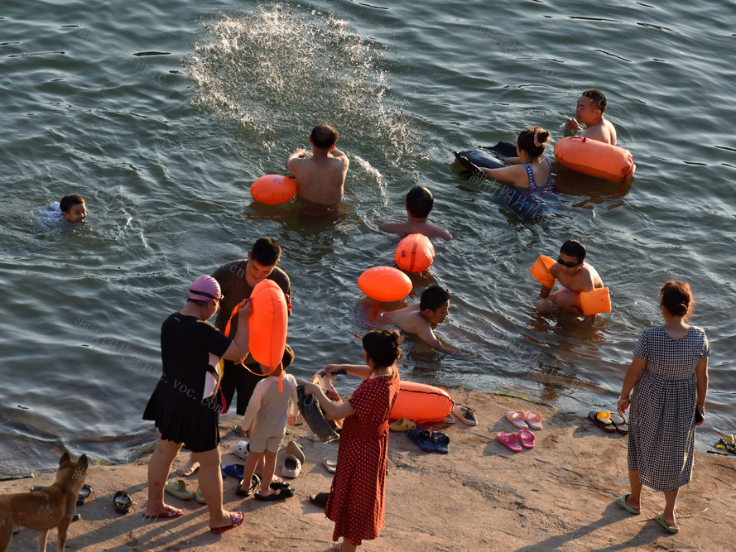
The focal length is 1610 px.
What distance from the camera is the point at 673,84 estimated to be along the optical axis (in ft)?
106

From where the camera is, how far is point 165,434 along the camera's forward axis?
10.6 metres

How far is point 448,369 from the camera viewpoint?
17356 mm

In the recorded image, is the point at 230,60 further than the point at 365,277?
Yes

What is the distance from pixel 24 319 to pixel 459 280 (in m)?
6.16

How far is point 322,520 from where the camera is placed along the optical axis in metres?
11.7

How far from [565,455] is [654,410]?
2.12 m

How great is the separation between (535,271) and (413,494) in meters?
7.40

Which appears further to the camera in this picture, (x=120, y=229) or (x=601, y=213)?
(x=601, y=213)

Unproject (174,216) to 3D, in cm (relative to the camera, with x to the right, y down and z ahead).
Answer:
(-255, -79, 2121)

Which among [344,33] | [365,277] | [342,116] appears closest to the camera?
[365,277]

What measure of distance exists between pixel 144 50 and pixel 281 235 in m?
8.79

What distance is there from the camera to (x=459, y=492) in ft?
42.3

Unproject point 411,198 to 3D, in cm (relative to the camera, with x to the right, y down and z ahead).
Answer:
(57, -101, 2098)

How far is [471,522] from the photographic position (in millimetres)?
12146

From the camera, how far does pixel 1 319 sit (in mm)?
16843

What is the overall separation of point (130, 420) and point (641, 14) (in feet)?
83.5

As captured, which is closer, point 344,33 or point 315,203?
point 315,203

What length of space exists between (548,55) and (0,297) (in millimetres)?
17862

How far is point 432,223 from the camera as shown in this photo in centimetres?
2245

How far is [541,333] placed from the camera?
62.7 feet

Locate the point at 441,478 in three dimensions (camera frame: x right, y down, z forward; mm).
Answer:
(604, 1661, 13177)

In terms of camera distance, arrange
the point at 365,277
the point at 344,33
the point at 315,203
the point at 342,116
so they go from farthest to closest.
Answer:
the point at 344,33 → the point at 342,116 → the point at 315,203 → the point at 365,277
